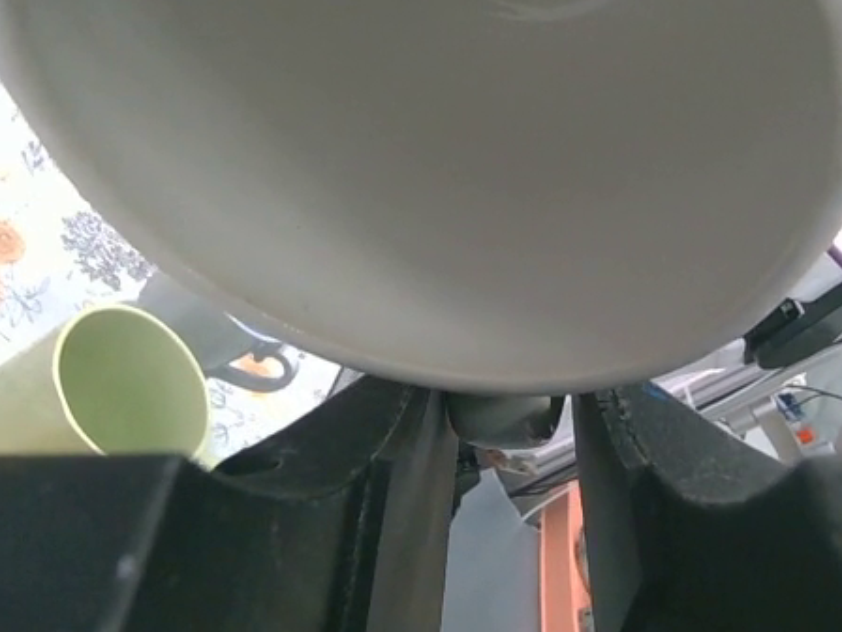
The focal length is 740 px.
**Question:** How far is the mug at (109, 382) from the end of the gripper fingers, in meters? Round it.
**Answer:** Looks like 0.32 meters.

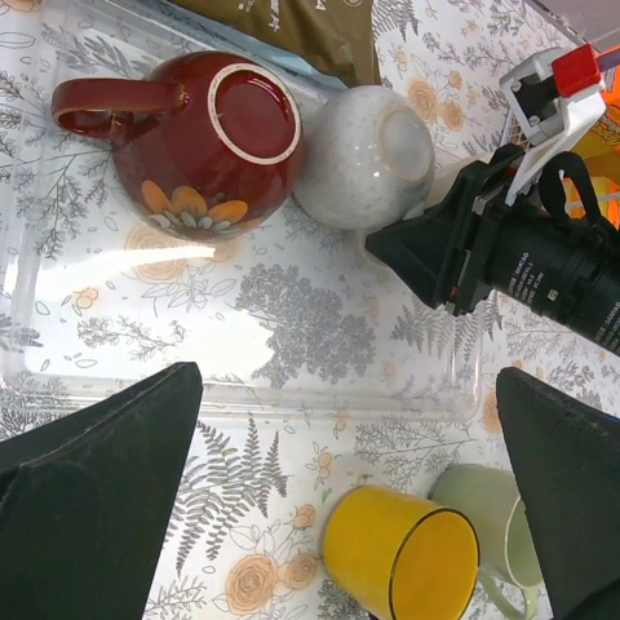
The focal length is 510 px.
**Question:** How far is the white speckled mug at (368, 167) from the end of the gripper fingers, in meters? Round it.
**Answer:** Looks like 0.20 meters.

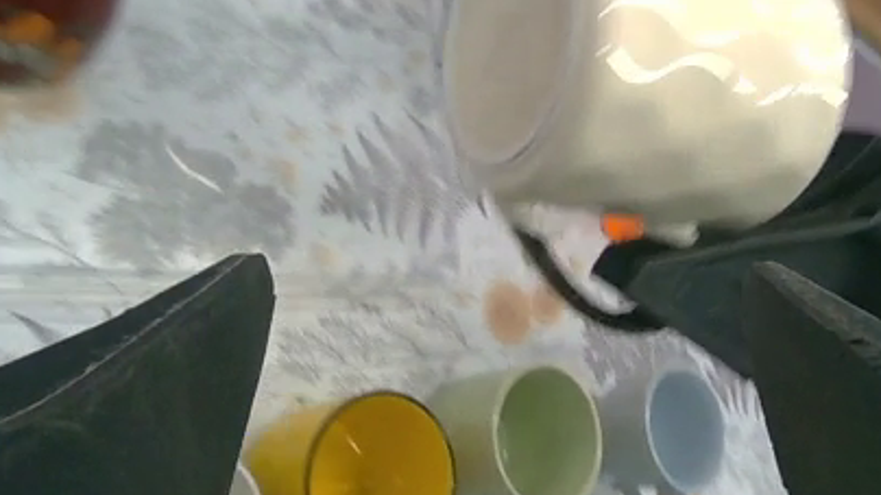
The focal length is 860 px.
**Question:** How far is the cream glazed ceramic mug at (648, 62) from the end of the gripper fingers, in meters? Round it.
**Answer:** Looks like 0.08 meters.

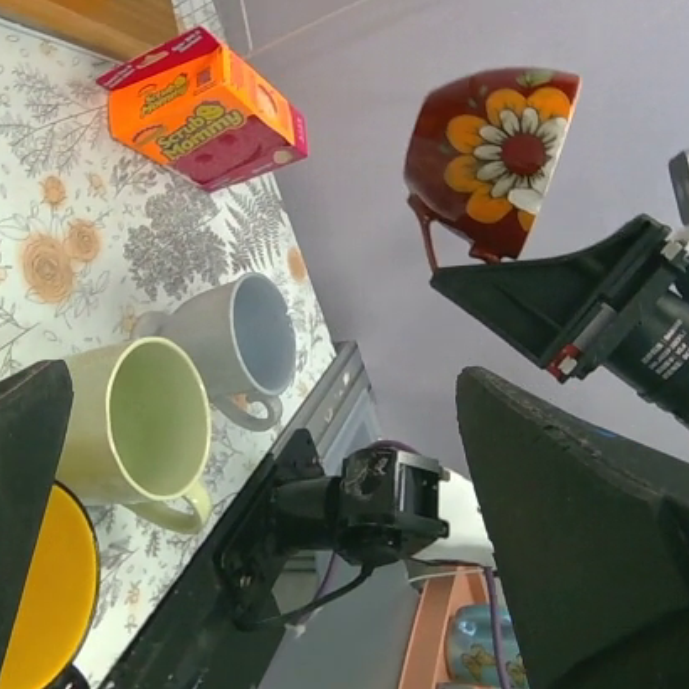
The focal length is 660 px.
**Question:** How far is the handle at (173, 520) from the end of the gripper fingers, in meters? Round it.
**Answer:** Looks like 0.28 meters.

